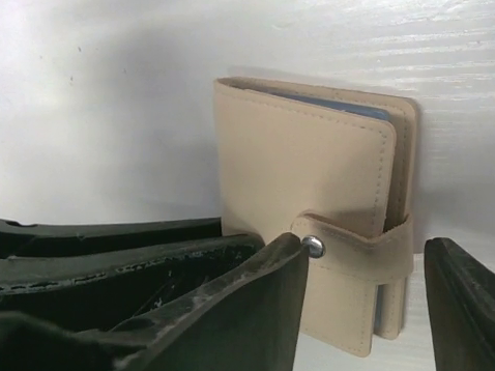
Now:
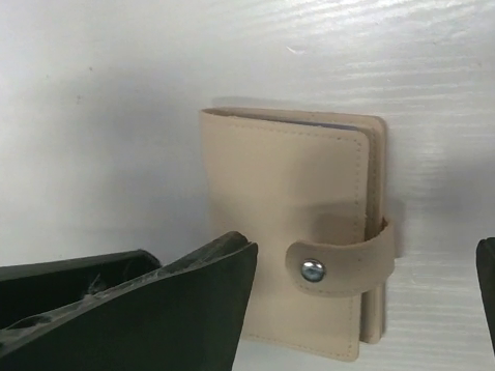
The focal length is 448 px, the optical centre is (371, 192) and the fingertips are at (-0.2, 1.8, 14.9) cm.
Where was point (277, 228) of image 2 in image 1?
[290, 214]
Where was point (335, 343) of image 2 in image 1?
[349, 336]
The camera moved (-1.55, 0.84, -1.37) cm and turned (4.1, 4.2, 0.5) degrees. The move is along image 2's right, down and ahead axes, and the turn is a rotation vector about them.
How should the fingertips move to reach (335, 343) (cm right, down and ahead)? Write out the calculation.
In image 1: (349, 336)
Lens distortion: small
With the camera's turn undone = (349, 336) rotated by (-4.1, -4.2, -0.5) degrees = (316, 374)
Disparity in y = 374 − 343 = 31 px
Pixels from centre = 374 − 192 = 182 px
Depth = (focal length × move down − pixels from centre × move ahead) / disparity = (448 × 0.84 − 182 × (-1.37)) / 31 = (376.32 − (-249.34)) / 31 = 625.66 / 31 = 20.2 cm
Right of the camera = (x − centre x) × depth / focal length = (335 − 371) × 20.2 / 448 = -1.6 cm
Down from the camera = (y − centre y) × depth / focal length = (343 − 192) × 20.2 / 448 = 6.8 cm
Offset = (right, down, depth) − fingertips = (-1.6, 6.8, 20.2) − (-0.2, 1.8, 14.9) = (-1.4, 5.0, 5.3) cm
Between the fingers? no
